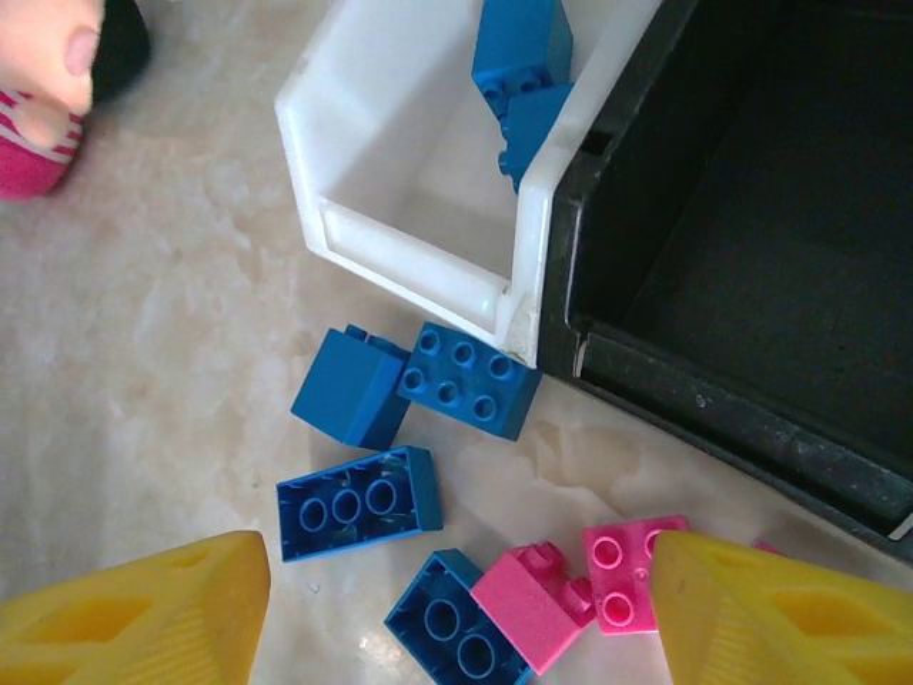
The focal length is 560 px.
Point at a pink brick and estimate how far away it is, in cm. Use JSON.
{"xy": [539, 610], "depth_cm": 16.7}
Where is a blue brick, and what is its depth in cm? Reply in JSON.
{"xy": [378, 498], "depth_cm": 21.5}
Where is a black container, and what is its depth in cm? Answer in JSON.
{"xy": [731, 270], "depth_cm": 19.5}
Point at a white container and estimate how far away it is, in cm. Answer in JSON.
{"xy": [391, 134], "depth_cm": 24.5}
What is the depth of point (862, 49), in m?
0.195
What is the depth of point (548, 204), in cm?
14.9
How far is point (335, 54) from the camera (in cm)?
20.8
